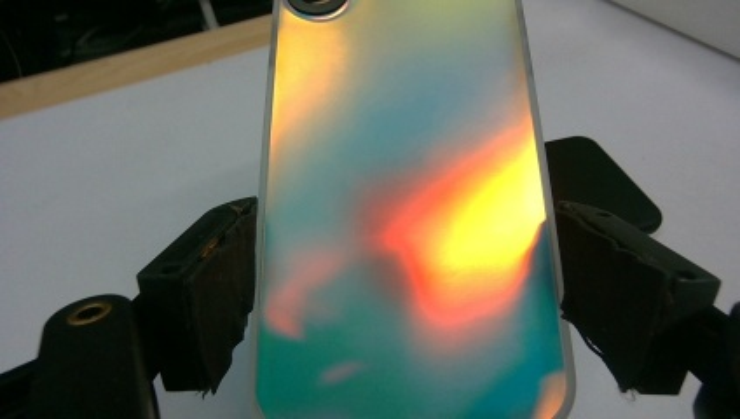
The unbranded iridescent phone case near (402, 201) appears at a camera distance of nine centimetres.
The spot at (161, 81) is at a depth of thirty centimetres.
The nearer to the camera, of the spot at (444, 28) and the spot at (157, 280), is the spot at (157, 280).
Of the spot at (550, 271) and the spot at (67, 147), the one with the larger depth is the spot at (67, 147).
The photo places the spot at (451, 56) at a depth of nine centimetres.
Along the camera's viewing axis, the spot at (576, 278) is eight centimetres out.
